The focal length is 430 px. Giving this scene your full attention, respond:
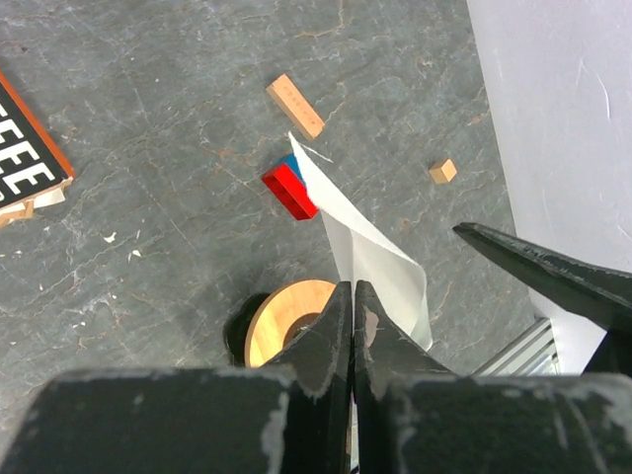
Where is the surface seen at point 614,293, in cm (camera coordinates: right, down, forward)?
(8.6, 1.6, 11.4)

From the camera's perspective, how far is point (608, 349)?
0.153m

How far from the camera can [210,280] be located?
1.443 feet

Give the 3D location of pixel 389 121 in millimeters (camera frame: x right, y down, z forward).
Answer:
(101, -156, 572)

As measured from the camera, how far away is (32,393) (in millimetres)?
363

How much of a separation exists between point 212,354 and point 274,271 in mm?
105

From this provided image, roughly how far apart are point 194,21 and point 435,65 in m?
0.357

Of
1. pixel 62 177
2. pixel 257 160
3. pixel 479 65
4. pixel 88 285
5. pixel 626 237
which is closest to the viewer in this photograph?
pixel 62 177

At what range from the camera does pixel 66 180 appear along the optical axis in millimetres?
333

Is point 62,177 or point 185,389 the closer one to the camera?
point 185,389

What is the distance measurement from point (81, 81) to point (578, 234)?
0.708 m

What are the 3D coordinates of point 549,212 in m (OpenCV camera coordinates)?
(0.403, -0.042, 0.697)

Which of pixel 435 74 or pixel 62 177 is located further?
pixel 435 74

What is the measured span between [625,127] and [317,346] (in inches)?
26.68

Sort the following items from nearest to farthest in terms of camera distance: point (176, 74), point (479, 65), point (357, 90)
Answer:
point (176, 74) → point (357, 90) → point (479, 65)

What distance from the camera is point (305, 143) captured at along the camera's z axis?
502 millimetres

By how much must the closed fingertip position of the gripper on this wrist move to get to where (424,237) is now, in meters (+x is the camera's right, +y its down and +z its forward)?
(0.142, -0.018, 0.451)

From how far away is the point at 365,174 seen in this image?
1.799ft

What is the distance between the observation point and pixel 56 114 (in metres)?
0.378

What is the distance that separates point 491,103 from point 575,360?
50.0cm

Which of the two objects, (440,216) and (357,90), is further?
(440,216)

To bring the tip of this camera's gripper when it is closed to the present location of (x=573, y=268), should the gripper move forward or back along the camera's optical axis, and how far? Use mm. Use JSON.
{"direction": "back", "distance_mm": 26}

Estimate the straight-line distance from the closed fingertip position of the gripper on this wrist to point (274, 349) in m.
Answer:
0.238

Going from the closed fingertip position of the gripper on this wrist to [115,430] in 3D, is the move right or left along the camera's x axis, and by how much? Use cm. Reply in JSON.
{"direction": "left", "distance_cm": 2.8}

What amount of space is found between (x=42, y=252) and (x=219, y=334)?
16.8cm

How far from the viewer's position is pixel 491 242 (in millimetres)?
137

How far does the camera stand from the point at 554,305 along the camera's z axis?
74.4 cm
